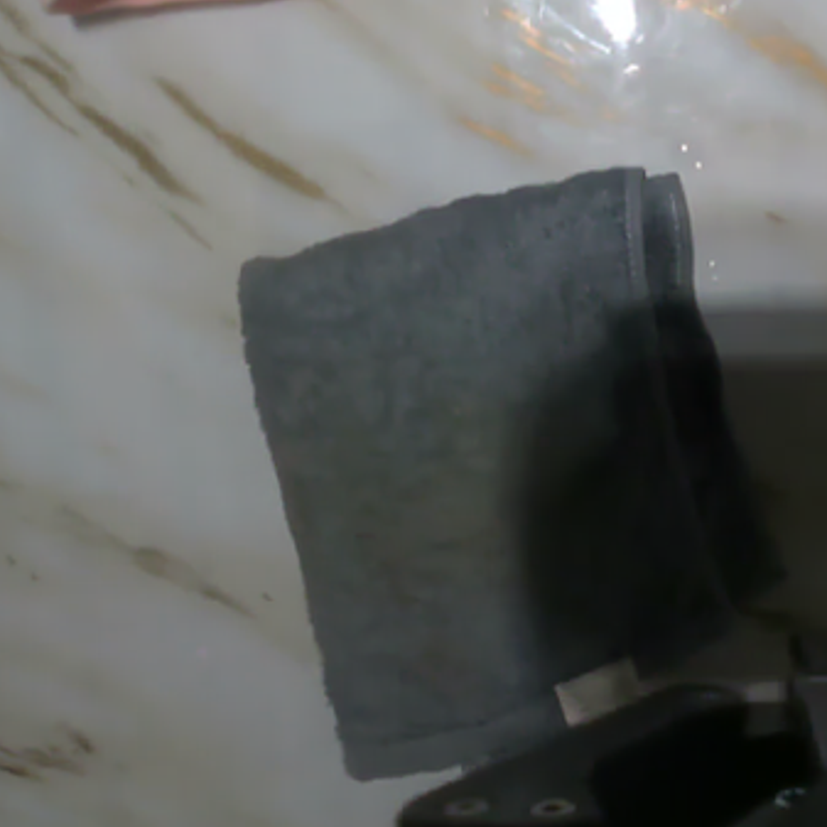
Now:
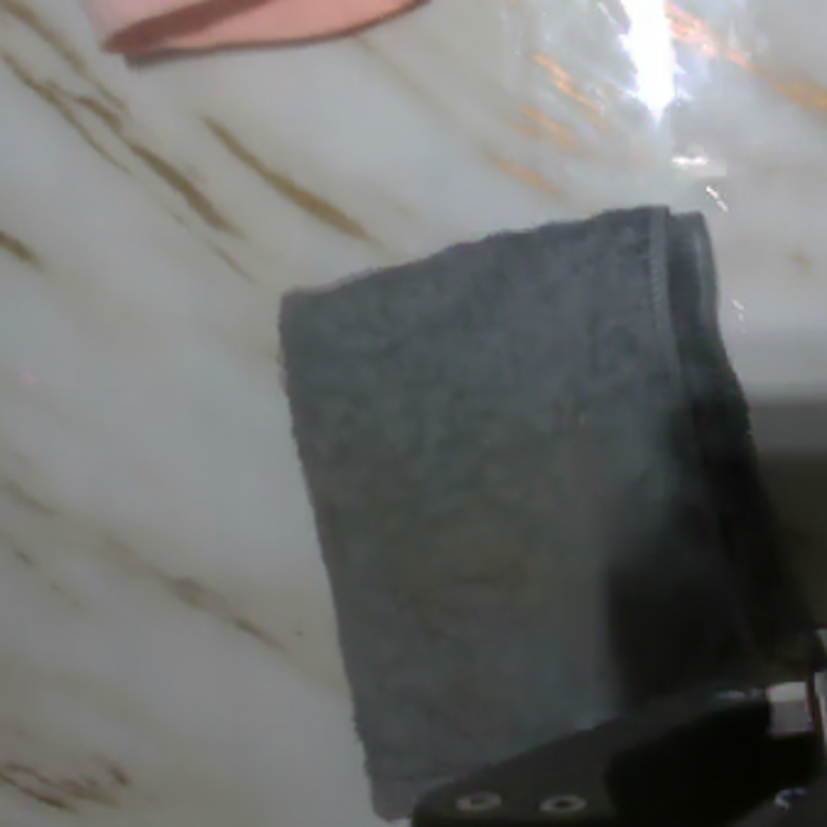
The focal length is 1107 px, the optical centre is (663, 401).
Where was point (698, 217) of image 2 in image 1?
[674, 178]
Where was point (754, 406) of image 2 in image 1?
[726, 367]
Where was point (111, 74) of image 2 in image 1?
[57, 35]
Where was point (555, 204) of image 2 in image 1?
[523, 164]
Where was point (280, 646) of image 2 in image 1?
[253, 615]
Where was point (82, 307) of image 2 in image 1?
[33, 275]
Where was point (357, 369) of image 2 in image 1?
[323, 338]
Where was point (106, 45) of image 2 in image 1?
[52, 5]
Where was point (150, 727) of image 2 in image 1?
[122, 698]
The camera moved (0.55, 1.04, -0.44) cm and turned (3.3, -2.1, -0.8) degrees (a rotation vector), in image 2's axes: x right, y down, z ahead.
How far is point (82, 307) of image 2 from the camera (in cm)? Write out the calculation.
Same point in image 1: (33, 275)
Lens distortion: small
Corrected for the turn = (33, 275) rotated by (-3.3, 2.1, 0.8) degrees = (90, 333)
Disparity in y = 333 - 307 = 26 px
Pixels from centre = 333 - 401 = -68 px
Depth = (focal length × move down - pixels from centre × move ahead) / disparity = (1107 × 1.04 - (-68) × (-0.44)) / 26 = (1151.28 - 29.92) / 26 = 1121.36 / 26 = 43.1 cm
